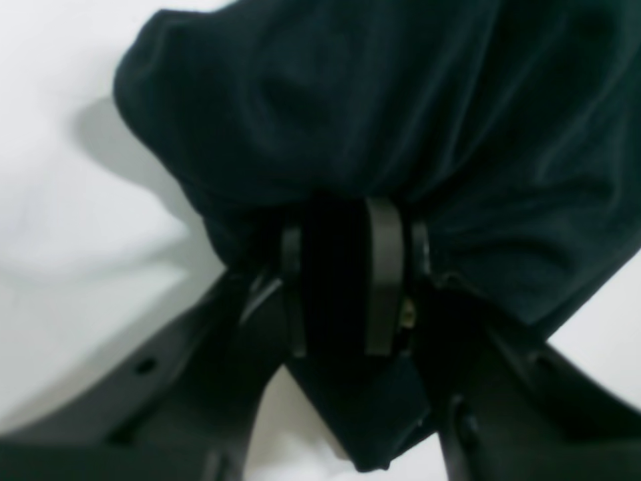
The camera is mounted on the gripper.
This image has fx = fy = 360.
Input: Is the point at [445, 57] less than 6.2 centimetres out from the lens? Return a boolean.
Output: False
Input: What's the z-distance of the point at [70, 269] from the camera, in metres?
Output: 0.106 metres
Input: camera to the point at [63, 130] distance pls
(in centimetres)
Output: 10.7 centimetres
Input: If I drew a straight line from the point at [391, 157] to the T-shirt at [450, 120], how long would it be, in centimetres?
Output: 2.0 centimetres
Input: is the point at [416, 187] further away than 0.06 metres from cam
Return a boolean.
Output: True
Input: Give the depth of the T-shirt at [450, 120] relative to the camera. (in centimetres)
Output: 10.2 centimetres
